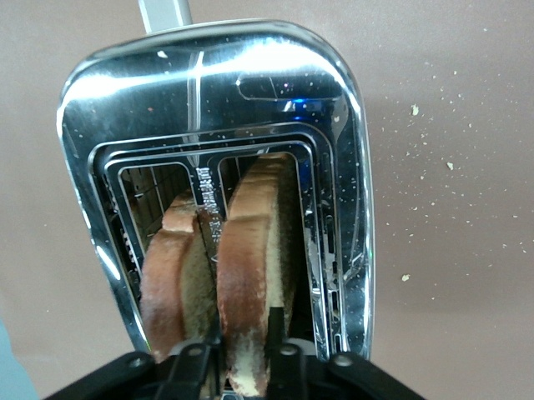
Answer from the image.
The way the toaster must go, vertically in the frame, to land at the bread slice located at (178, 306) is down.
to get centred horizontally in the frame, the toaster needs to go right.
